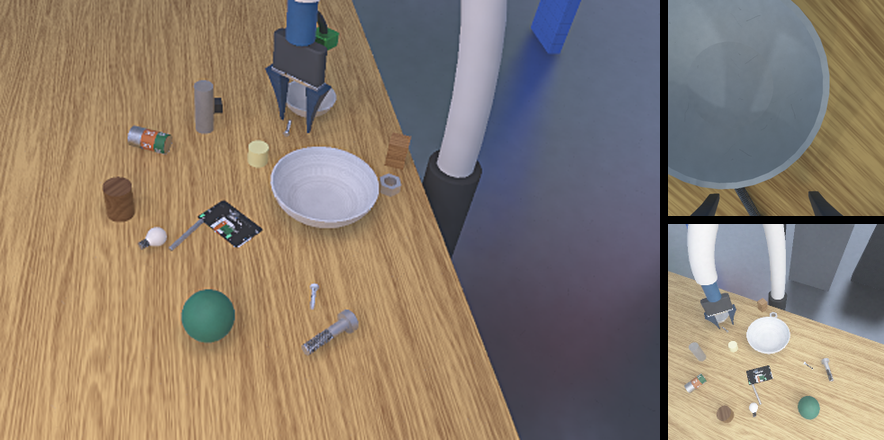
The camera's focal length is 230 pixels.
Work out how far the bolt near (x=747, y=201) is from the camera's viewpoint. Use centimeters.
13.4 cm.
How far off is the bowl near (x=722, y=88) from whoever took this picture (centimeters)?
12.8 cm.
What is the depth value of pixel (x=859, y=24) (centimeters)?
13.6 cm.
Tell me how far into the scene pixel (x=779, y=191) sits, measured from the camera. Use centimeters.
14.2 cm.
What depth does the camera see pixel (x=791, y=187) at (centimeters)?
14.3 cm.
From where this photo was taken, how far away is pixel (x=806, y=154) (centimeters)?
14.1 cm.
Camera-to-pixel (x=875, y=206) range (centimeters)?
14.9 cm.
